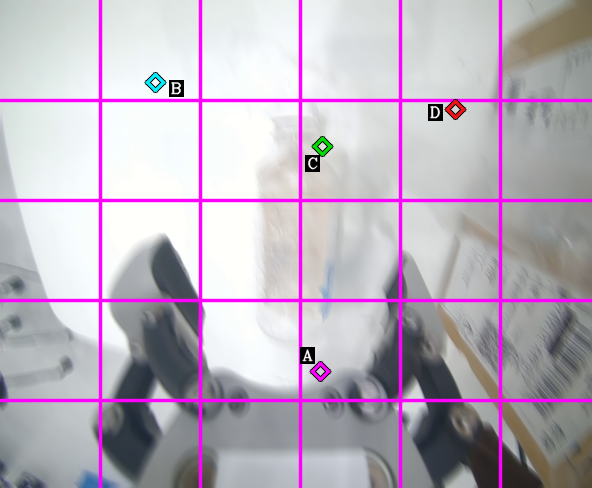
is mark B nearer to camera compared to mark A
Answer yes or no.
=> yes
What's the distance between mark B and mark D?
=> approx. 24.1 centimeters
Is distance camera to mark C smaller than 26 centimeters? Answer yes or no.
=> yes
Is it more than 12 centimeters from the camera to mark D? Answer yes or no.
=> yes
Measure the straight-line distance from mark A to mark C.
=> approx. 25.7 centimeters
